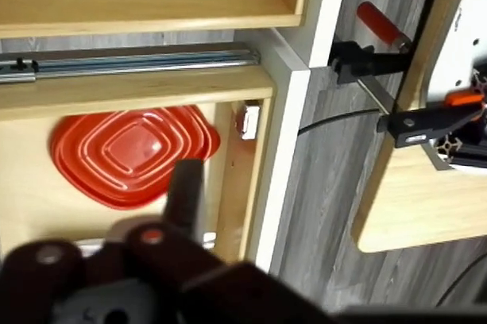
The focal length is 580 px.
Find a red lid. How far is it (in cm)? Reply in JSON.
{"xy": [119, 148], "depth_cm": 63.6}
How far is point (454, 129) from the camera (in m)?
0.507
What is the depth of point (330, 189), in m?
1.932
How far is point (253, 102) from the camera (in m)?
0.596
